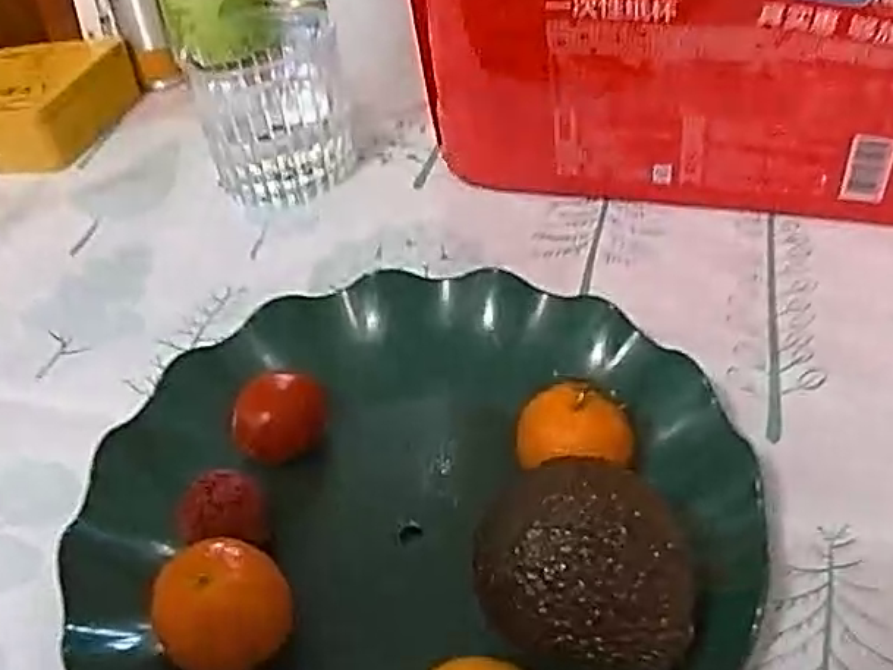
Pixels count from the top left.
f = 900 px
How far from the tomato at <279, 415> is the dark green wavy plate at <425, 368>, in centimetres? around 6.5 cm
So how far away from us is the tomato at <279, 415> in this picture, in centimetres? around 32.4 cm
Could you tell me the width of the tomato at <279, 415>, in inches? around 1.4 in
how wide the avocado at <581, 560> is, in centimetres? around 6.4 cm
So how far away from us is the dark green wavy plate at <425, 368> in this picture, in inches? around 14.0 in
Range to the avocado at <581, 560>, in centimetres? around 24.3 cm
